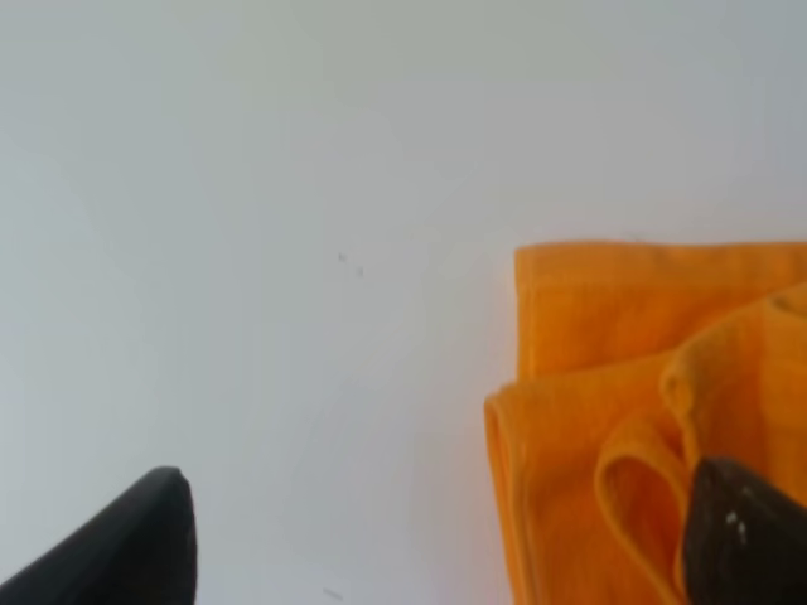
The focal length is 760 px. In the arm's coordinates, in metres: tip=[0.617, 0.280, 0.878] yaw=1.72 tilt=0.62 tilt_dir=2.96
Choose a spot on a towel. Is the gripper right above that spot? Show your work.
Towel: pixel (605, 417)
Going straight down, the gripper lands at: (319, 468)
Error right in the image ≈ 0.085 m
Error up in the image ≈ 0.015 m
Image right, in the arm's axes = (cos(yaw), sin(yaw)) = (cos(1.72), sin(1.72)) = (-0.149, 0.989)
Image up, in the arm's axes = (-sin(yaw), cos(yaw)) = (-0.989, -0.149)
Move = error right · image right + error up · image up = 0.085 · (-0.149, 0.989) + 0.015 · (-0.989, -0.149) = (-0.028, 0.082) m
Target = tip + move = (0.617, 0.280) + (-0.028, 0.082) = (0.589, 0.362) m
Length of the move = √((-0.028)² + 0.082²) = 0.087 m
Lined up (within 0.02 m)? 0.087 ≥ 0.02, so no
